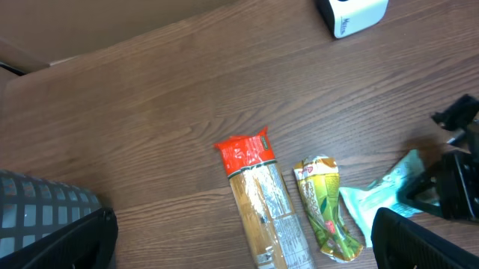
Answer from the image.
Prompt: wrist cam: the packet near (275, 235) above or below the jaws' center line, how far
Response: 20.0 cm down

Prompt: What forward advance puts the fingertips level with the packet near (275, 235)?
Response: 17.0 cm

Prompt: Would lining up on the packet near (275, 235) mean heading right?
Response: yes

